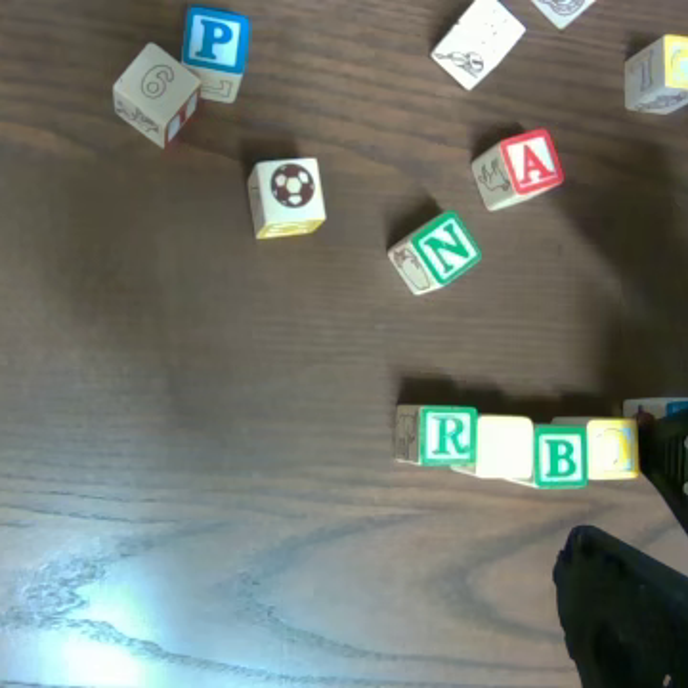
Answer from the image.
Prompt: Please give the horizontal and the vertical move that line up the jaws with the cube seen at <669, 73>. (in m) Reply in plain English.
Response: To aim the arm at the cube seen at <669, 73>, jog it 0.226 meters right and 0.058 meters up.

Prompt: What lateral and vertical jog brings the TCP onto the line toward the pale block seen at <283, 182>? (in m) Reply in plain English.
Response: The alignment correction needed for the pale block seen at <283, 182> in the gripper frame is 0.013 meters right and 0.012 meters up.

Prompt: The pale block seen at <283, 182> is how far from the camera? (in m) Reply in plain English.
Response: Seen from the camera, the pale block seen at <283, 182> lies at a depth of 0.294 meters.

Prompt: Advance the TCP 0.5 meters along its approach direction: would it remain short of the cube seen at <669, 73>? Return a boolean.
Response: False

